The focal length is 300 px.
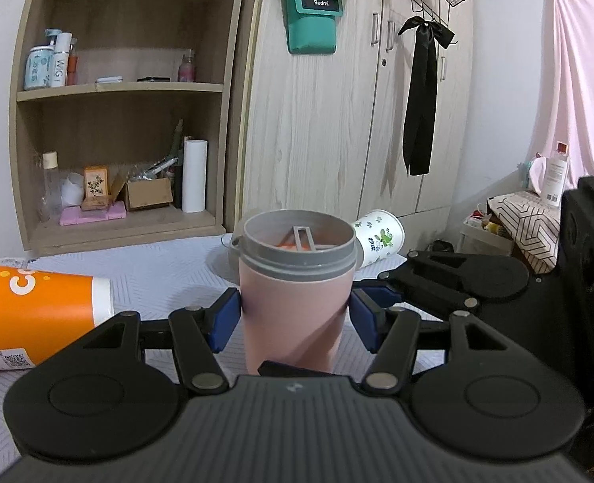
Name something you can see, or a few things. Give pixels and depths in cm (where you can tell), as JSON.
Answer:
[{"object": "white printed paper cup", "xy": [378, 237], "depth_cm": 35.5}, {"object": "cluttered side table", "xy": [528, 223], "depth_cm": 53.4}, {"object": "wooden shelf", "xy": [122, 87], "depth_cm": 46.0}, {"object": "orange paper cup", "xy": [30, 318]}]

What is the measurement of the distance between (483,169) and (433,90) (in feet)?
2.26

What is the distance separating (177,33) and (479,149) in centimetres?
134.1

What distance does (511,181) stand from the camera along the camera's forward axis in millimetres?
1059

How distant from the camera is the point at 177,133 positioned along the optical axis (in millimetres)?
781

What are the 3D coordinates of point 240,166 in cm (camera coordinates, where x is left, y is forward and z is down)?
(12.4, 62.1, -16.3)

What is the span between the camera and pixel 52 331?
0.429 feet

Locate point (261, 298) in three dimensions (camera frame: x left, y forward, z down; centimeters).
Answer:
(1.5, 12.8, 2.5)

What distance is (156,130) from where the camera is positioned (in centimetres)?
76.1

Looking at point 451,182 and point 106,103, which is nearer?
point 106,103

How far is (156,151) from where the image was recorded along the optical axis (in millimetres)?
788

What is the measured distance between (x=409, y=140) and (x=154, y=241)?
28.63 inches

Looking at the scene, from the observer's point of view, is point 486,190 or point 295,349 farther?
point 486,190

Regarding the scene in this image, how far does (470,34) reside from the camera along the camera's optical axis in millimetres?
973

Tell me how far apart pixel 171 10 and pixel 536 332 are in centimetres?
100.4

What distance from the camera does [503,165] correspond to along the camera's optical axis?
1.08 metres

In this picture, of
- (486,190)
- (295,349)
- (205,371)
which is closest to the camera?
(205,371)

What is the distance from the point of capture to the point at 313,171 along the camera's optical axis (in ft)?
2.39
